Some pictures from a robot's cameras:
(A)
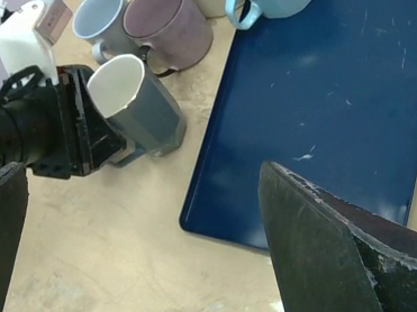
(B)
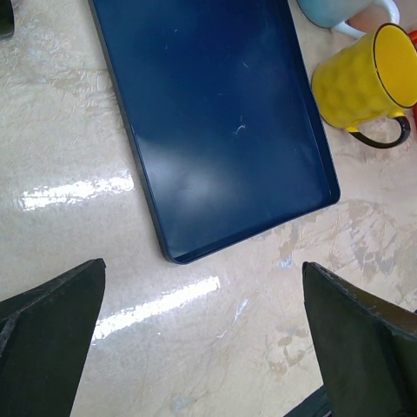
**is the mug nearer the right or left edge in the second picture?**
Right.

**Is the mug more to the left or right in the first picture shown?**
Left.

